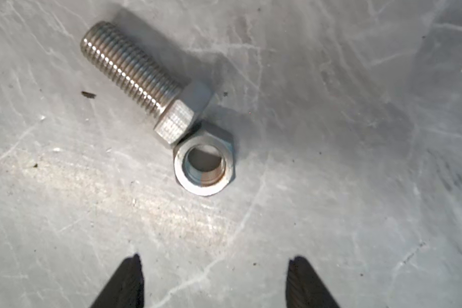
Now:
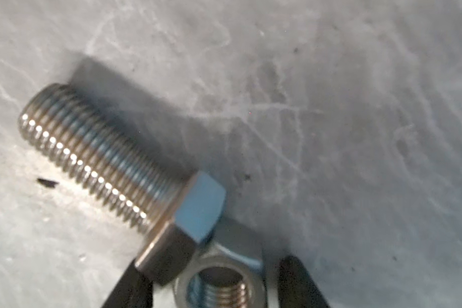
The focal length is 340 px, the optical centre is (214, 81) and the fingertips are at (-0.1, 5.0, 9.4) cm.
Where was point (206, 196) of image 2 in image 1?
[198, 92]
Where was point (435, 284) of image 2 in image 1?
[346, 172]
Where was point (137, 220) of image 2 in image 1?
[153, 107]
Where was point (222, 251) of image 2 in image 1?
[207, 135]
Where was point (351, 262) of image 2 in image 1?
[292, 156]
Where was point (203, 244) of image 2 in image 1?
[195, 128]
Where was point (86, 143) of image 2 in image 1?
[123, 58]
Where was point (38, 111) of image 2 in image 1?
[93, 37]
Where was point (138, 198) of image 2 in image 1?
[154, 94]
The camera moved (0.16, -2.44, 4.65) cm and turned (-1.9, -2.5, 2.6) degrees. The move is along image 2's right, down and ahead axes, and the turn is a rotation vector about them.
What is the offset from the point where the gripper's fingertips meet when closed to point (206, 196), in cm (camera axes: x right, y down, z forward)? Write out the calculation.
Match in image 1: (198, 92)
Lens distortion: small
Corrected for the turn = (198, 92) rotated by (1.9, 2.5, -2.6) degrees = (213, 81)
Shift in y = 81 - 196 = -115 px
Pixels from centre = 81 - 81 = 0 px
Depth = (focal length * move down - pixels from centre * move ahead) / shift = (340 * (-2.44) - 0 * 4.65) / (-115) = (-829.6 - 0) / (-115) = -829.6 / (-115) = 7.2 cm
Right of the camera = (x - centre x) * depth / focal length = (206 - 214) * 7.2 / 340 = -0.2 cm
Down from the camera = (y - centre y) * depth / focal length = (196 - 81) * 7.2 / 340 = 2.4 cm
Offset = (right, down, depth) - fingertips = (-0.2, 2.4, 7.2) - (-0.1, 5.0, 9.4) = (-0.1, -2.6, -2.2) cm
Would the fingertips close on that exact spot? no
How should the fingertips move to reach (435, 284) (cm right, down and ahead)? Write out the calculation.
Match in image 1: (346, 172)
Lens distortion: small
Corrected for the turn = (346, 172) rotated by (1.9, 2.5, -2.6) degrees = (366, 155)
Shift in y = 155 - 284 = -129 px
Pixels from centre = 155 - 81 = 74 px
Depth = (focal length * move down - pixels from centre * move ahead) / shift = (340 * (-2.44) - 74 * 4.65) / (-129) = (-829.6 - 344.1) / (-129) = -1173.7 / (-129) = 9.1 cm
Right of the camera ~ 5.9 cm
Down from the camera ~ 5.1 cm
Offset = (right, down, depth) - fingertips = (5.9, 5.1, 9.1) - (-0.1, 5.0, 9.4) = (6.0, 0.1, -0.3) cm
Would the fingertips close on that exact spot? no
